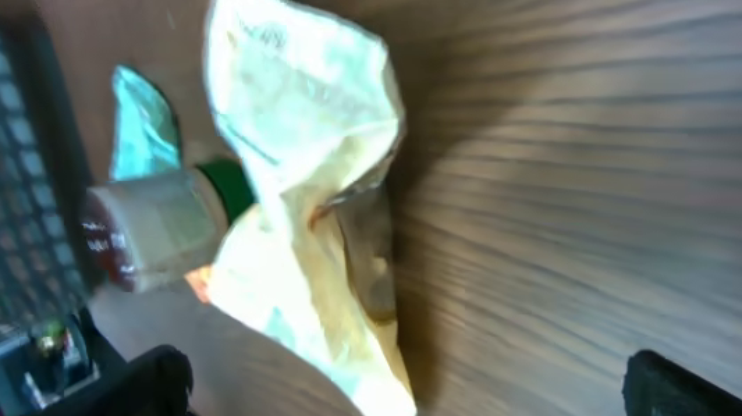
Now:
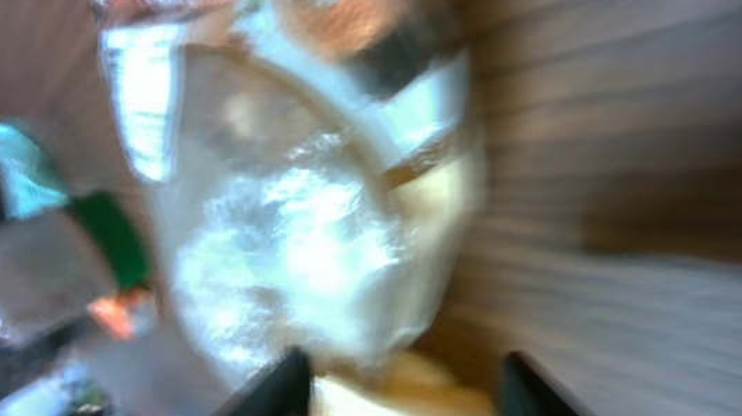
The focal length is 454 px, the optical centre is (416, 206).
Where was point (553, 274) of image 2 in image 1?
out of view
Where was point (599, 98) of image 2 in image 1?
out of view
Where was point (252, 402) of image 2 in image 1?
on the gripper
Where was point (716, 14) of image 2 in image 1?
out of view
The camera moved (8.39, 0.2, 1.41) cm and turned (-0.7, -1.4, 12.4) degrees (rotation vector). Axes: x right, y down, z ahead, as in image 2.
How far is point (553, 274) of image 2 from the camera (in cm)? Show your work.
Same point in image 1: out of view, so can't triangulate
Depth ≈ 11.2 cm
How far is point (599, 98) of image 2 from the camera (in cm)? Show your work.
Same point in image 1: out of view, so can't triangulate
Depth ≈ 8.8 cm
